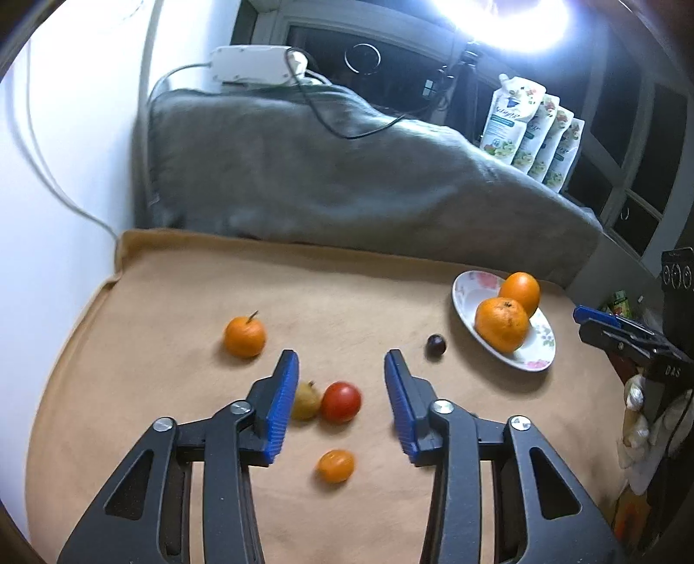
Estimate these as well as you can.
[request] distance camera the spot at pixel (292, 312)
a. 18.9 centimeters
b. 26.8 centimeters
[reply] b.
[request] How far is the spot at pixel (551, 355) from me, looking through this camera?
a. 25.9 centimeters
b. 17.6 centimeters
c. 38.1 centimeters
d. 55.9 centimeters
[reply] a.
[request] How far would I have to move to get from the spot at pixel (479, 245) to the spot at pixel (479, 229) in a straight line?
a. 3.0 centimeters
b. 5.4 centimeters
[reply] a.
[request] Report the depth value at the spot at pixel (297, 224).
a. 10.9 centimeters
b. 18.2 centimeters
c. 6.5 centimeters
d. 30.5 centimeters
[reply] d.
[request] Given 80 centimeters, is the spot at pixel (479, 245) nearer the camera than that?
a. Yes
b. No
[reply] a.
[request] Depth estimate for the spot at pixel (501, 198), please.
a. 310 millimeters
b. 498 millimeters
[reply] a.
